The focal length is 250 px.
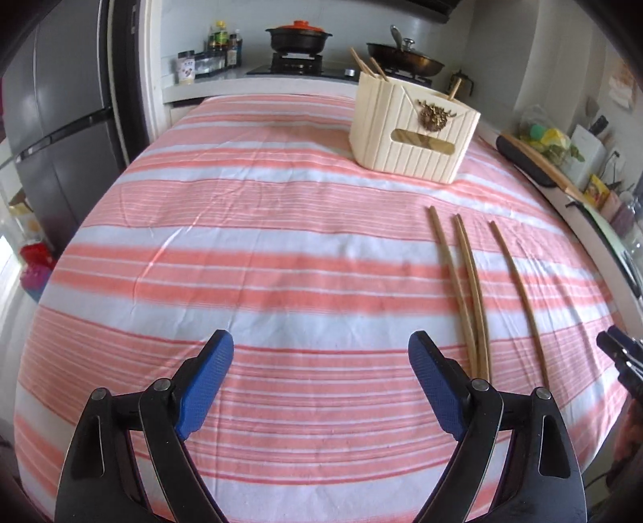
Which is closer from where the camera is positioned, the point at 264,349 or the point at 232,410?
the point at 232,410

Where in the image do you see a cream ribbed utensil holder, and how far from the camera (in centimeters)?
(414,129), 26.4 centimeters

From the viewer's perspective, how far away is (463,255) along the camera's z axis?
0.224 meters

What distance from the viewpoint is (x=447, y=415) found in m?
0.065

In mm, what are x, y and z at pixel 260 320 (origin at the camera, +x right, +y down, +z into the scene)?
(-39, 35, 159)

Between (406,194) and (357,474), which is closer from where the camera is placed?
(357,474)

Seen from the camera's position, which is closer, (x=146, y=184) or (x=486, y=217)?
(x=146, y=184)

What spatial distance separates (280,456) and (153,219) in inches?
9.14

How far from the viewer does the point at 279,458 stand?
0.336 feet

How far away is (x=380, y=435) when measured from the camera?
0.382 feet

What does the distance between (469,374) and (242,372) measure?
15.7 centimetres

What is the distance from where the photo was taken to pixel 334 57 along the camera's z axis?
0.885 m

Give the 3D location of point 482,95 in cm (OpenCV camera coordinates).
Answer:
(77.6, -81.2, 77.1)

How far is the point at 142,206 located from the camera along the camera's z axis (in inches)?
8.55

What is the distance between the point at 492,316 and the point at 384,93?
266 millimetres

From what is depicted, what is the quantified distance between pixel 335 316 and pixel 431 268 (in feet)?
0.342

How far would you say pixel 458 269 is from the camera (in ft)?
0.693

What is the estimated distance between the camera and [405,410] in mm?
128

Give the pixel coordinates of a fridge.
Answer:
(52, 133)
